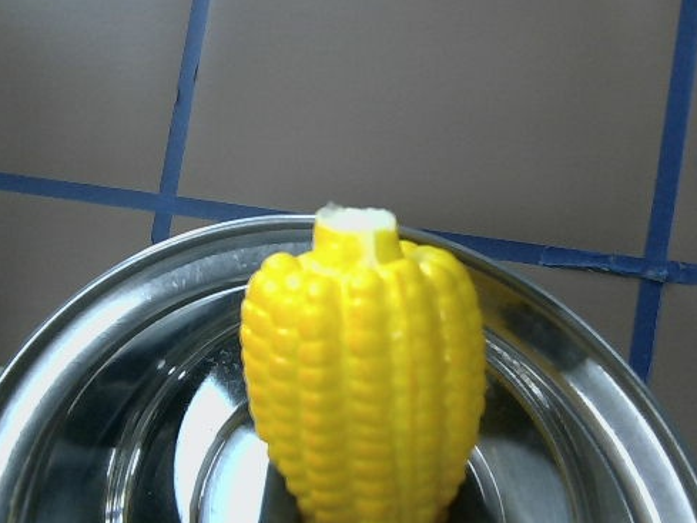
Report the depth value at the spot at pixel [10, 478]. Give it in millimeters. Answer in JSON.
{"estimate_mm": 202}
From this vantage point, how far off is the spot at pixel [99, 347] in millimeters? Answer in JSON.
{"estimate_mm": 209}
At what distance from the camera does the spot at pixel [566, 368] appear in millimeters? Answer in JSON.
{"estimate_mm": 194}
